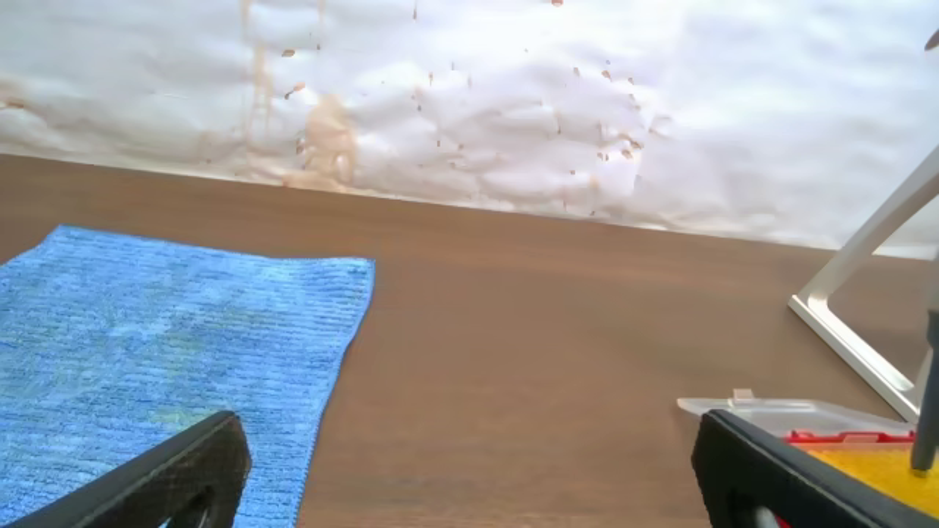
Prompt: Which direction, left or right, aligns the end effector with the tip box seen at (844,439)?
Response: Pretty sure it's right.

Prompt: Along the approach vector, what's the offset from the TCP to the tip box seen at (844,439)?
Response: 0.139 m.

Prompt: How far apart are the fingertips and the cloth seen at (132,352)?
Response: I'd put it at 0.320 m.

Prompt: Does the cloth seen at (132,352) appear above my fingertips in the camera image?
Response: Yes.

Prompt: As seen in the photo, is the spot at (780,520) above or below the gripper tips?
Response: The spot at (780,520) appears below the gripper tips in the photo.

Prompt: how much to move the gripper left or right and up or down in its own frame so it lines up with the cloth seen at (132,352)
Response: The alignment correction needed for the cloth seen at (132,352) in the end effector's frame is 0.236 m left and 0.123 m down.

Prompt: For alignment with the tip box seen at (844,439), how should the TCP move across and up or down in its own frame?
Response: The gripper should go 0.210 m right and 0.133 m down.

